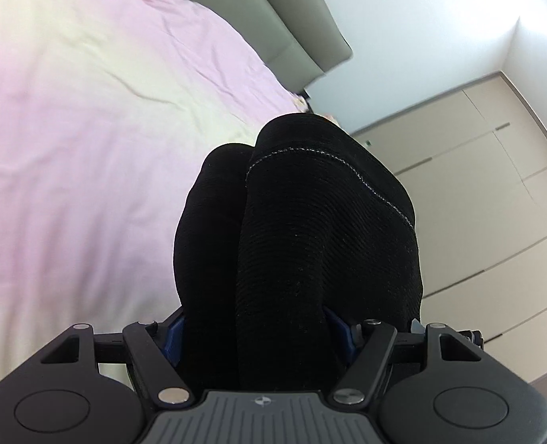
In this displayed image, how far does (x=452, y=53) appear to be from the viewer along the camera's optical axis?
4.919ft

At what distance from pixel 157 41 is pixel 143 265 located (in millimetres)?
490

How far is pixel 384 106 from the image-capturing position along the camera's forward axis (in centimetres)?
194.4

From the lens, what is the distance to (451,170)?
1745 mm

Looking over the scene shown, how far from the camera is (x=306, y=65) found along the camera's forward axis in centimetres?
126.3

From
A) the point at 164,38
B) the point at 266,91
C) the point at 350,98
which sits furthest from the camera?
the point at 350,98

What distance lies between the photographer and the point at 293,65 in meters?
1.218

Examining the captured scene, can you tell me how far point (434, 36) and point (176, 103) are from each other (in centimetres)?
171.3

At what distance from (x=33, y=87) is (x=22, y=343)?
26.0 cm

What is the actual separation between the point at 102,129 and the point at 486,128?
2.287m

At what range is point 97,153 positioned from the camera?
0.292 meters

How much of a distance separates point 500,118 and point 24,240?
2493mm

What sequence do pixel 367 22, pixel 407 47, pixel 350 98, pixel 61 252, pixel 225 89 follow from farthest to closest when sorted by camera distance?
pixel 350 98, pixel 407 47, pixel 367 22, pixel 225 89, pixel 61 252

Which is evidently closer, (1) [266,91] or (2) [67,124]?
(2) [67,124]

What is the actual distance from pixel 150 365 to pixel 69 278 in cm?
19.6

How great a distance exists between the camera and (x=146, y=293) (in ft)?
0.897

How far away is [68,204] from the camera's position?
236mm

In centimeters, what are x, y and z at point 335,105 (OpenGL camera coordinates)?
(40.9, 76.6, -182.9)

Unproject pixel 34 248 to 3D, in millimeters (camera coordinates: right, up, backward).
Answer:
(-195, -19, -186)

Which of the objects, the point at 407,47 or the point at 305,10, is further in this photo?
the point at 407,47

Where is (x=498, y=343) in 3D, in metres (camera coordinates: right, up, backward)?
(1.335, -0.683, -1.268)

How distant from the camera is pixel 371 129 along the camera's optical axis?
83.11 inches

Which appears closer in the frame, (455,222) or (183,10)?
(183,10)
